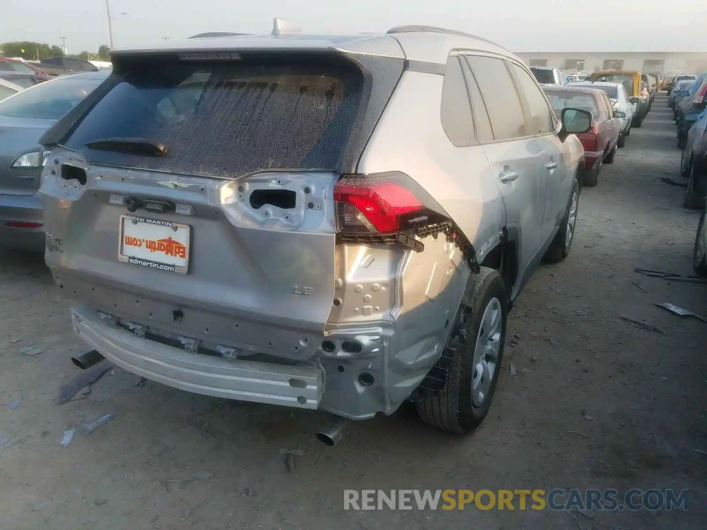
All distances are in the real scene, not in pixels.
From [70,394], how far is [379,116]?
248 centimetres

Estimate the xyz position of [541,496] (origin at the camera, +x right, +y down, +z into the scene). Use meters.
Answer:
(0.85, 1.05, 2.68)

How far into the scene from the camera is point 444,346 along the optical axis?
263cm

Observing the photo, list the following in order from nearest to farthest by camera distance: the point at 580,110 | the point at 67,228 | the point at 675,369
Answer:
the point at 67,228 < the point at 675,369 < the point at 580,110

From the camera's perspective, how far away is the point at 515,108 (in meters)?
3.81

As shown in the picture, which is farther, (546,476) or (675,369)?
(675,369)

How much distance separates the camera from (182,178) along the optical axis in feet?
7.58

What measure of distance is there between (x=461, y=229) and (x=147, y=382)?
2.16 metres

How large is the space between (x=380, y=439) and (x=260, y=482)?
2.20 feet

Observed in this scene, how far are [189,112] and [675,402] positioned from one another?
3.09 metres

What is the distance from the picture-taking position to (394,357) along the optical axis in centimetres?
223

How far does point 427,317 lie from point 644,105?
22.7 metres

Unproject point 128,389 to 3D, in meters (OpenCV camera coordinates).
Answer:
(-1.34, 0.74, 3.50)

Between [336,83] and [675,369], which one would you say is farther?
[675,369]

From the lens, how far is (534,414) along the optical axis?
3307mm

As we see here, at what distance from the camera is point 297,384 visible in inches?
89.0

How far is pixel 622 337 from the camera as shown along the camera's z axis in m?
4.27

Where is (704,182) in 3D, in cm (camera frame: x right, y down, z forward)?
(472, -111, 793)

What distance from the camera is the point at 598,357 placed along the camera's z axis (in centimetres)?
396

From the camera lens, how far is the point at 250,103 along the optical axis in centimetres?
242

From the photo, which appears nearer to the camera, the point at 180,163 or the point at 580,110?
the point at 180,163

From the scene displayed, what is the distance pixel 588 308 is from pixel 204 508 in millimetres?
3449

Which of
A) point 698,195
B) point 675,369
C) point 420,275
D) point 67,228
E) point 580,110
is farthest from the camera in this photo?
point 698,195
